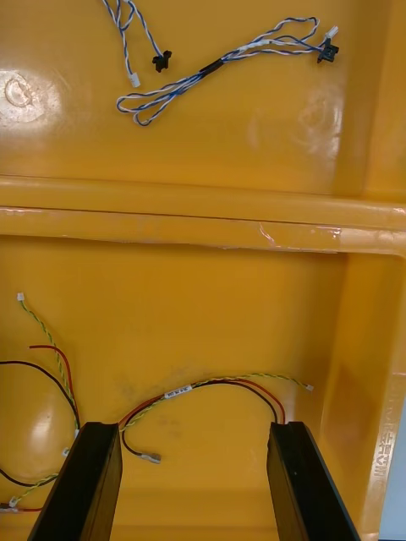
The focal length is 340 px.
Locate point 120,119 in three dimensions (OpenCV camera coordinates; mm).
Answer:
(-53, -106, 233)

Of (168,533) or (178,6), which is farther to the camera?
(168,533)

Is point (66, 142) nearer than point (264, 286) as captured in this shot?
Yes

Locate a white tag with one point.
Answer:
[178,390]

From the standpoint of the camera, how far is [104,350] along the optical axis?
0.874ft

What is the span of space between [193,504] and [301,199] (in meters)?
0.28

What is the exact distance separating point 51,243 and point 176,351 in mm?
127

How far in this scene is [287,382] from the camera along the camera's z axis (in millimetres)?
281

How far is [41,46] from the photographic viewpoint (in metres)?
0.22

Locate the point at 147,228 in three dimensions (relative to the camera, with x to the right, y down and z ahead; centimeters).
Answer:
(-2.7, -2.3, 18.7)

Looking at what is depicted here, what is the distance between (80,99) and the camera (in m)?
0.23

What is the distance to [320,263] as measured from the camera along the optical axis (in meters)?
0.26

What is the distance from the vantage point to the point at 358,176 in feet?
0.82

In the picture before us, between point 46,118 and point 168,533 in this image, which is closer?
point 46,118

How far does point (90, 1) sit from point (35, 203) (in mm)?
146

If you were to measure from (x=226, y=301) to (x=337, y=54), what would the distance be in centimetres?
19.4

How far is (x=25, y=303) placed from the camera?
25.5 centimetres

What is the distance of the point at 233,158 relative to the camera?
0.24 meters
